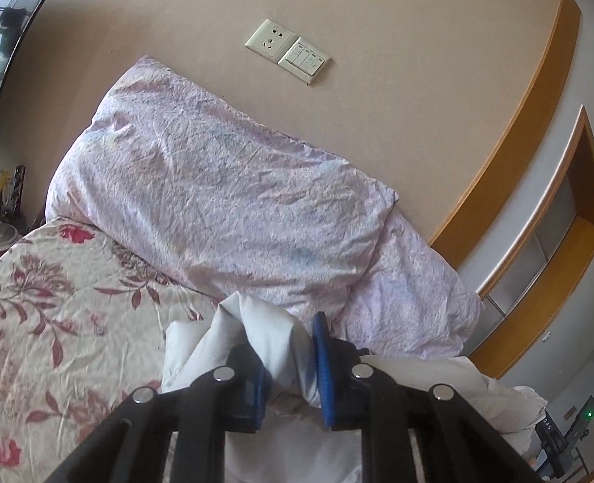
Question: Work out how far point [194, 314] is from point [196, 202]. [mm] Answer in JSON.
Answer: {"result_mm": 187}

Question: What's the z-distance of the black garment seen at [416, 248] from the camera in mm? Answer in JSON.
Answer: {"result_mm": null}

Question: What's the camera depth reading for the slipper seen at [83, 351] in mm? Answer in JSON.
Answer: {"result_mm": null}

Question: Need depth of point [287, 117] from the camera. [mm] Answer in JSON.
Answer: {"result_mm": 533}

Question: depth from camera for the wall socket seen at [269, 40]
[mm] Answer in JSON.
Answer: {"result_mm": 453}

